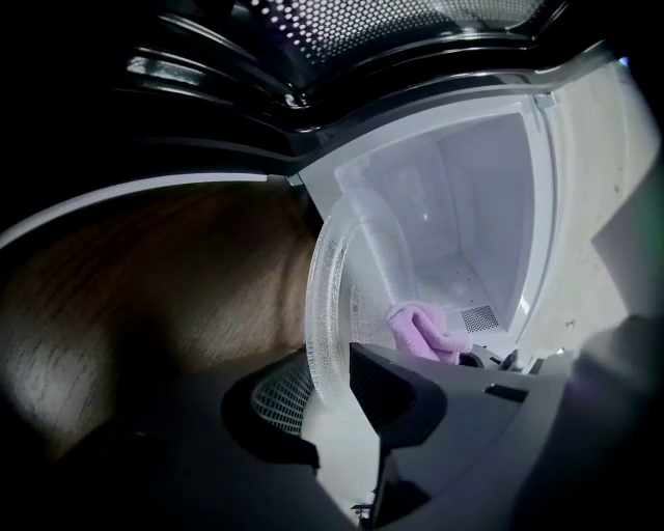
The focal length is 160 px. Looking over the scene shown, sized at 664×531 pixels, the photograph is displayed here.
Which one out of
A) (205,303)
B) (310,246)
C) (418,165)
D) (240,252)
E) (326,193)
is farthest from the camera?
(418,165)

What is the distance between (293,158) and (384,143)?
0.071 metres

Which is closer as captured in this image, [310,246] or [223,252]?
[223,252]

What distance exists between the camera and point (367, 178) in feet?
1.104

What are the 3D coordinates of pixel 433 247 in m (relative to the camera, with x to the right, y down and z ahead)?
(0.267, -0.054, 0.373)

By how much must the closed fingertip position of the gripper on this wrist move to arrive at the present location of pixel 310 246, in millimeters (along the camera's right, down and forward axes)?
(-30, -75, 49)

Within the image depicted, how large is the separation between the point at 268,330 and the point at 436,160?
41.5 centimetres

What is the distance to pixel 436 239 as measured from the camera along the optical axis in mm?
360

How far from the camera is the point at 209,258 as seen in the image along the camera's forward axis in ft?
0.229

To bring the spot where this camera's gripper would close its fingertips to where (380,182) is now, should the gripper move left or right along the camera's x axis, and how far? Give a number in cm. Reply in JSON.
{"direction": "right", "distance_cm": 10.5}

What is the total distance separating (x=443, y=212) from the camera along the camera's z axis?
31.9 centimetres

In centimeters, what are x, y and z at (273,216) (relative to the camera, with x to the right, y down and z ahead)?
(-4.8, -4.2, 11.9)

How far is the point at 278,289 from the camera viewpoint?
4.30 inches

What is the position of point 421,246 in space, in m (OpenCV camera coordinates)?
(0.239, -0.057, 0.385)

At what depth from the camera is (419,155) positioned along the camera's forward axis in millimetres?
272

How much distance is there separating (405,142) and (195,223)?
1.162 ft

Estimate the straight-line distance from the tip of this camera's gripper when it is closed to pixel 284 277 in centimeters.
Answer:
6.4

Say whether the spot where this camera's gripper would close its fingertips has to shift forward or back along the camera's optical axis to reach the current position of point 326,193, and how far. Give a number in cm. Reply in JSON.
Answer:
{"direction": "forward", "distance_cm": 2.6}

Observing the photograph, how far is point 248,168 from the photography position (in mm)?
75

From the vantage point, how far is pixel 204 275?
0.217 ft

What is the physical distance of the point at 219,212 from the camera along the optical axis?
0.257 feet

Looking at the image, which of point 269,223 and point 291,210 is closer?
point 269,223

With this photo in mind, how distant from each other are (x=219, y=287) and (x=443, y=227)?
0.442 metres

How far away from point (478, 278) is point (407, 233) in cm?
20.2

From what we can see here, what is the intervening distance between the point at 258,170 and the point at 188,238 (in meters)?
0.057

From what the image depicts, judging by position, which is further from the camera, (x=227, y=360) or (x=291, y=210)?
(x=291, y=210)

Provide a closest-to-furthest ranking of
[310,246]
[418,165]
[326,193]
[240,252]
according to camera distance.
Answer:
1. [240,252]
2. [326,193]
3. [310,246]
4. [418,165]
